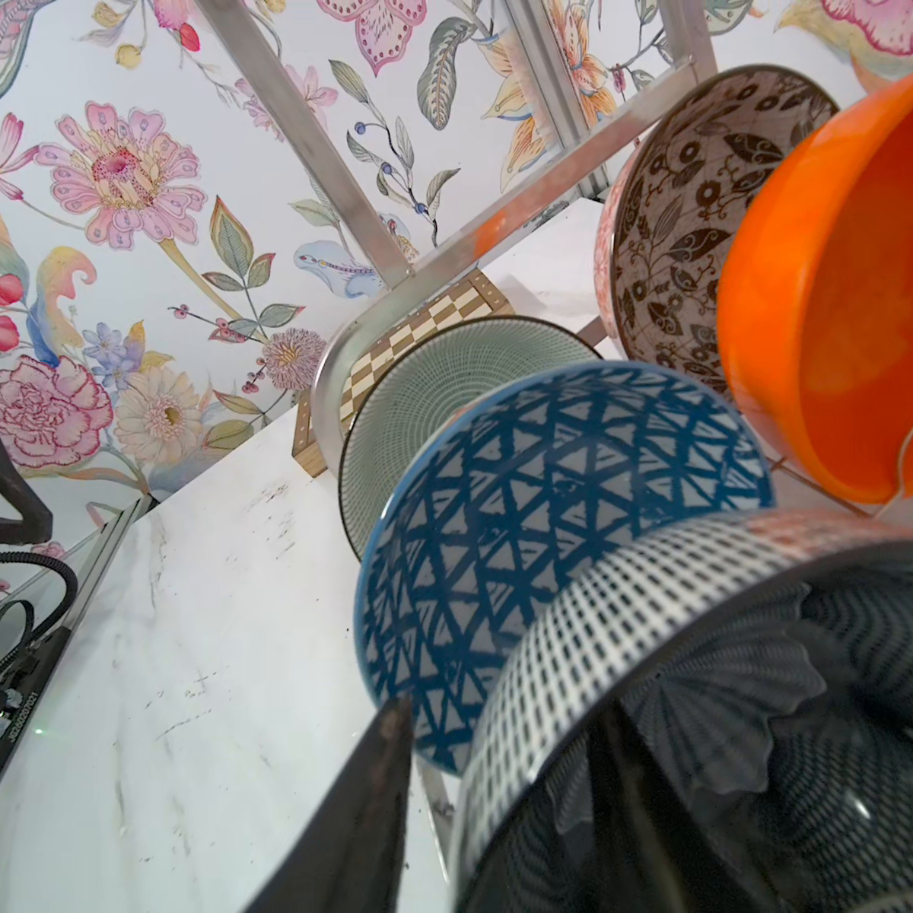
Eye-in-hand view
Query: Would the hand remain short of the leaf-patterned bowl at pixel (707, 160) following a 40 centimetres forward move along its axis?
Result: No.
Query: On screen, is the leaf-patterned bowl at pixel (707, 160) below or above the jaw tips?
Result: Above.
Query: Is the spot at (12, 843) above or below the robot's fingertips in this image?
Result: Below.
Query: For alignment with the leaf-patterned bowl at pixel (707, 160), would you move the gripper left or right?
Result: Right.
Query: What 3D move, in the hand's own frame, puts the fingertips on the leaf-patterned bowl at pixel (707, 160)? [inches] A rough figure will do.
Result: Right: 3 inches, up: 4 inches, forward: 7 inches.
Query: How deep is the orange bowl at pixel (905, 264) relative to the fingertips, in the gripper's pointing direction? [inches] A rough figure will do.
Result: Around 4 inches.
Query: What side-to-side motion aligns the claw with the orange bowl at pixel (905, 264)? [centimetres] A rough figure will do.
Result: Right: 13 centimetres.
